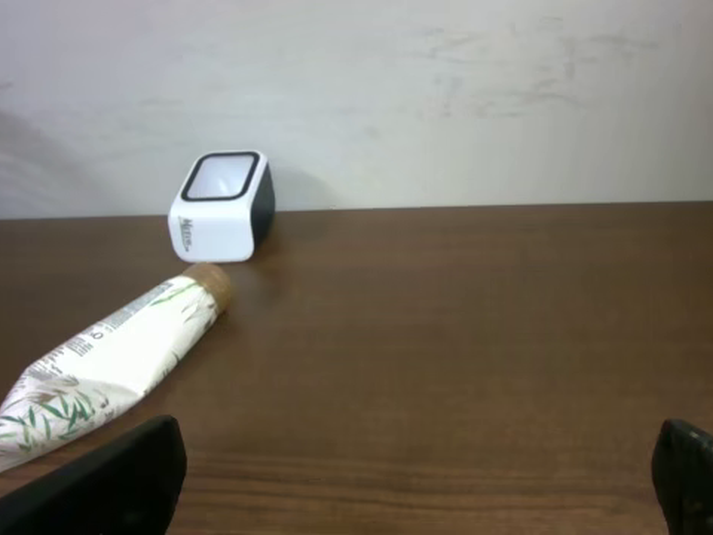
Question: Find the distance between the tube at (95, 376) and the camera.
Answer: 12.7 in

Question: Is the tube at (95, 376) left or right of the robot hand?
Answer: left

